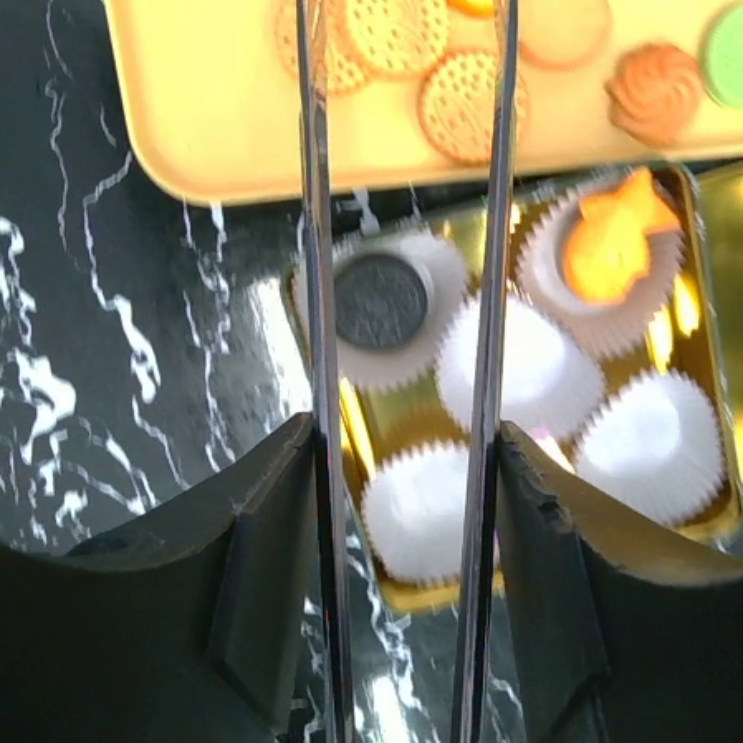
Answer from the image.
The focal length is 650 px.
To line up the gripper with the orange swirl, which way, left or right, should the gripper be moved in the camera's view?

right

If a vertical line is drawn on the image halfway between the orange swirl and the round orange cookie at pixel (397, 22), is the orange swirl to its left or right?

right

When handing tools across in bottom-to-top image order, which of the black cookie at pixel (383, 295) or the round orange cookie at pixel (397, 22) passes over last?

the round orange cookie

